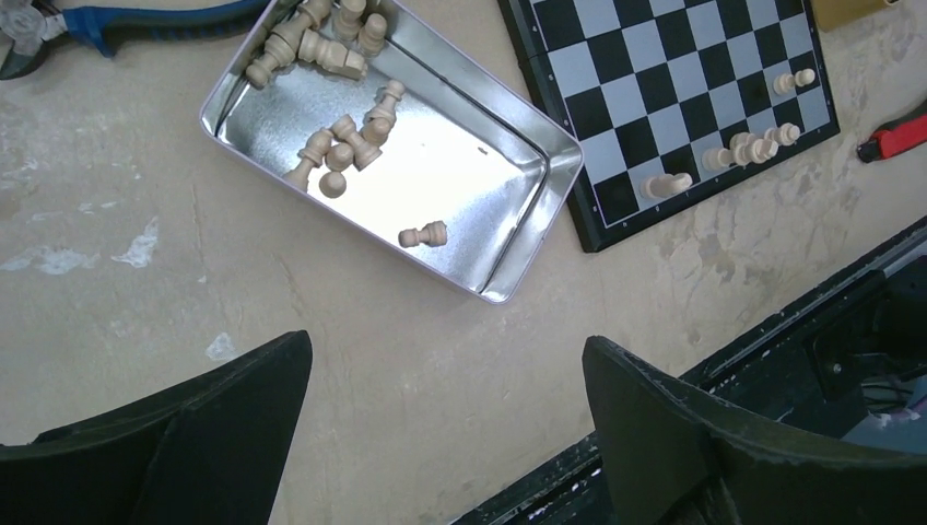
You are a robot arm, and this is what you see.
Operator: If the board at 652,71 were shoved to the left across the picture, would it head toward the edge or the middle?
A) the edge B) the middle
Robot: B
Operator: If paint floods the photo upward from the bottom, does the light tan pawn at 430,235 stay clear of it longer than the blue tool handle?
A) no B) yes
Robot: A
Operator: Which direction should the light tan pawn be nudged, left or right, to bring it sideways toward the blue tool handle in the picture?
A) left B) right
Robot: A
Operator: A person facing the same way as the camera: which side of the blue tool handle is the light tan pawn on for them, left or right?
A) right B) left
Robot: A
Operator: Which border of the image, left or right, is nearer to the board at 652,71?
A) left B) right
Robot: B
